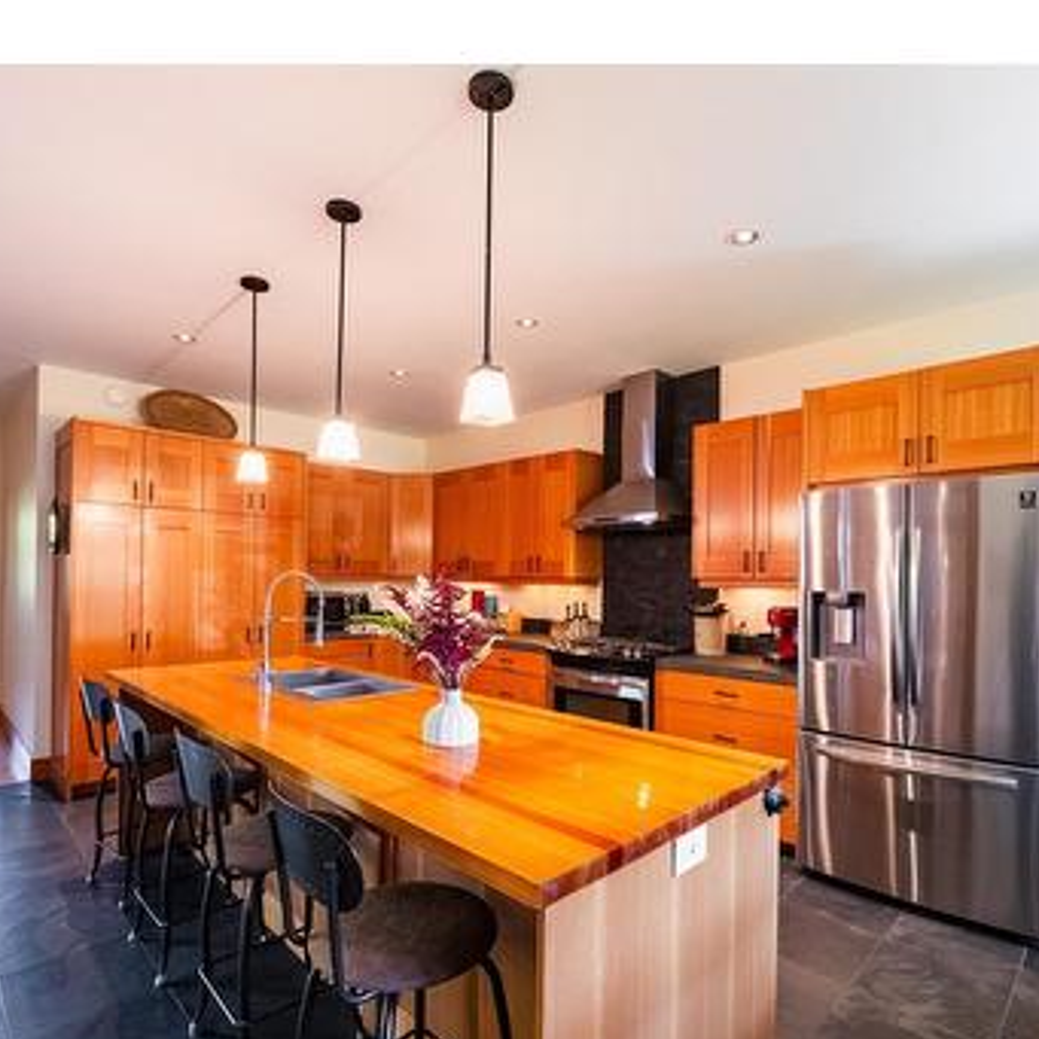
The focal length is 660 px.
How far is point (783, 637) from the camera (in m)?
3.584
